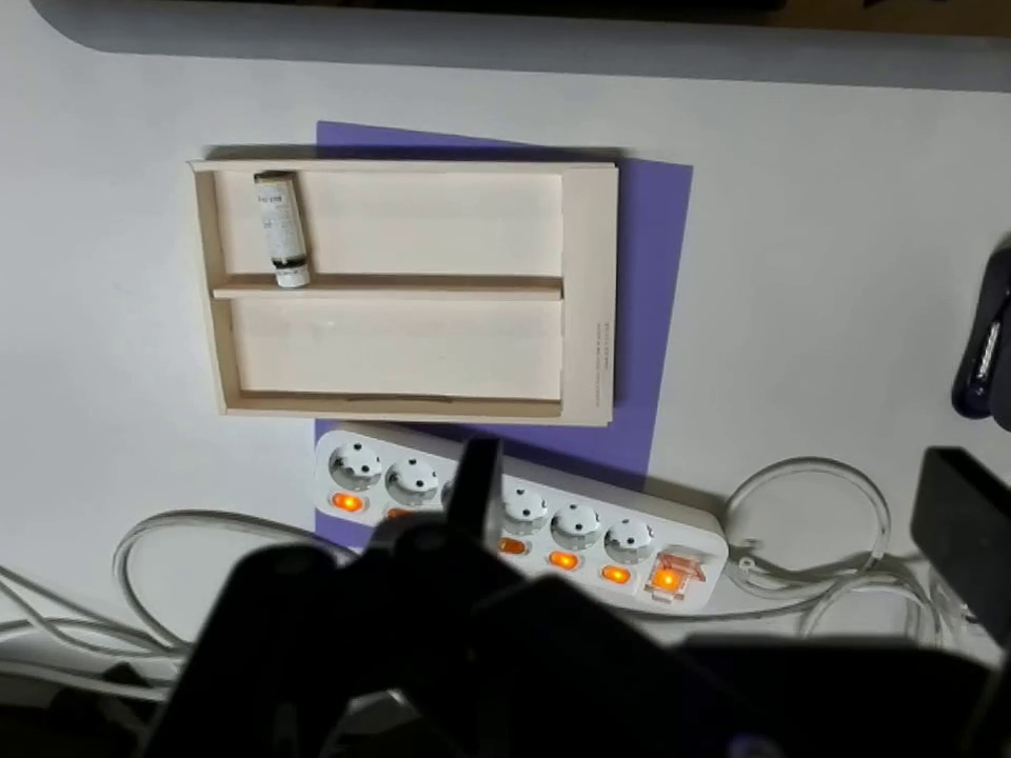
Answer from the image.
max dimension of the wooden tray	281 millimeters.
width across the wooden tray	182 millimeters.
